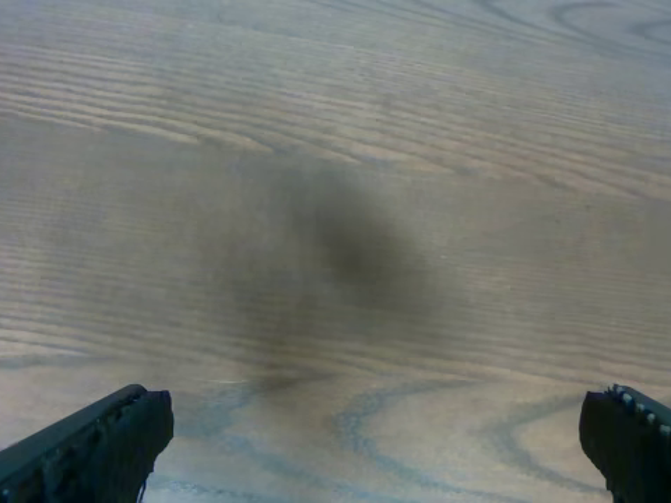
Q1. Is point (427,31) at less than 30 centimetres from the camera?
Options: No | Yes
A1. No

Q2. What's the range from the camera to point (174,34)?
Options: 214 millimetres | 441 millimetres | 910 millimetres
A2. 441 millimetres

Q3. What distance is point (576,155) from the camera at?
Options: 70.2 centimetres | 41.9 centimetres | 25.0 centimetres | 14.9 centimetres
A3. 41.9 centimetres

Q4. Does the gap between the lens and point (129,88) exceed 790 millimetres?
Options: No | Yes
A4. No

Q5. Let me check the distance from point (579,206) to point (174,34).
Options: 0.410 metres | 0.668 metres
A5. 0.410 metres

